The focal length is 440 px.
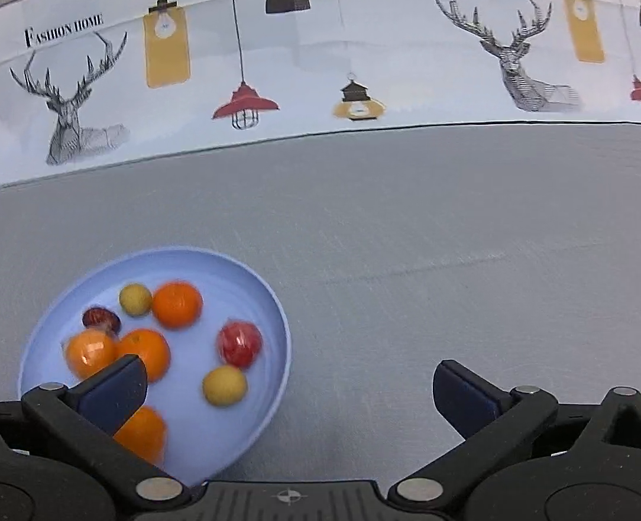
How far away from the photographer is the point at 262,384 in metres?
0.278

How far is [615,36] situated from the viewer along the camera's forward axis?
53.6cm

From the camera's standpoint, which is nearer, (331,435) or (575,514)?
(575,514)

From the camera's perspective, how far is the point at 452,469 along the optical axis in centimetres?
6.4

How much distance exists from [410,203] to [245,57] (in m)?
0.303

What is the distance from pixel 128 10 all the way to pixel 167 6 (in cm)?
5.8

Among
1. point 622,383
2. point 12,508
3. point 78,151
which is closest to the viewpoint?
point 12,508

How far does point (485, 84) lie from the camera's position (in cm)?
53.4

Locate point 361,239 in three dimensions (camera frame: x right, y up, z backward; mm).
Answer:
(35, 17, -375)

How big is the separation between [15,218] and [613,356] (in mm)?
607

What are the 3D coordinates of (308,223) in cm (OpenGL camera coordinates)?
(-1.1, 3.3, -39.3)

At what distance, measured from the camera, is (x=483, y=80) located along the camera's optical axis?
0.536m

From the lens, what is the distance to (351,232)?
0.382 metres

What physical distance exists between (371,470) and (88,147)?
50.5 centimetres

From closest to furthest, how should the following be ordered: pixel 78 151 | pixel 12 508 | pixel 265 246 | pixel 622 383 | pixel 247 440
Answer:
pixel 12 508
pixel 247 440
pixel 622 383
pixel 265 246
pixel 78 151

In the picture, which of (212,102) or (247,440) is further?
(212,102)

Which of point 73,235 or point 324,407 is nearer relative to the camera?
point 324,407

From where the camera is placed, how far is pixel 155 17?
1.671 ft

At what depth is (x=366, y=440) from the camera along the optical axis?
0.255 m

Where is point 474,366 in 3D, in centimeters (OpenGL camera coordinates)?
(10.6, -7.2, -28.5)

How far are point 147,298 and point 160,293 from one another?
20 mm

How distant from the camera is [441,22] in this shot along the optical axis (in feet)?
1.734

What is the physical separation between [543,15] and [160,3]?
55.1 centimetres
